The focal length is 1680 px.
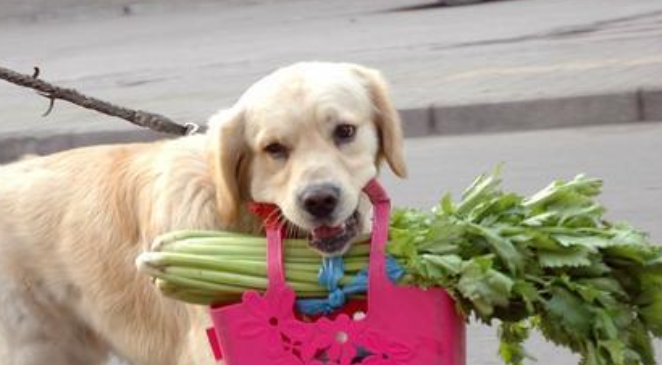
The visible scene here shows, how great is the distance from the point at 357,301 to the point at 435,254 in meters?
0.17

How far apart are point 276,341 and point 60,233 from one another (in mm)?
972

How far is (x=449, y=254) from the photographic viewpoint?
3.24 metres

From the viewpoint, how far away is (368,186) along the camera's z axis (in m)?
3.36

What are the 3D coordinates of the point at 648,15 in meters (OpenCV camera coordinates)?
(2.82, -1.49, 15.14)

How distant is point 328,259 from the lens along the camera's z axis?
323cm

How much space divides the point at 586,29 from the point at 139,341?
1115cm

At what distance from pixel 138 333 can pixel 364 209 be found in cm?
74

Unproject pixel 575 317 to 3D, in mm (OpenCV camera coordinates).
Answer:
(474, 261, 3274)

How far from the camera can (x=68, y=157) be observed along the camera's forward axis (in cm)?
415

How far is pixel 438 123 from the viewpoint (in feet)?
34.6

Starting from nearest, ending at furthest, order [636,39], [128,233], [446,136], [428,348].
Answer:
[428,348] < [128,233] < [446,136] < [636,39]

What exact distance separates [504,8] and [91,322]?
14.1 metres

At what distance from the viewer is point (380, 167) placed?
353 centimetres

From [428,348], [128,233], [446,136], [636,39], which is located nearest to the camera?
[428,348]

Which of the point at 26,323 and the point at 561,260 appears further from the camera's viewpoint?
the point at 26,323

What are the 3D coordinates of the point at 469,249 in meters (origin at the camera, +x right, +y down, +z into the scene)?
(0.27, 0.13, 3.30)

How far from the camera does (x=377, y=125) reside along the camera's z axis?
3.45m

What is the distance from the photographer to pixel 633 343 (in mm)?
3390

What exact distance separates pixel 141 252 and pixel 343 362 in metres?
0.74

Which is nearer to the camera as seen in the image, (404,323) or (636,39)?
(404,323)

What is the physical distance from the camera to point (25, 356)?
407 centimetres
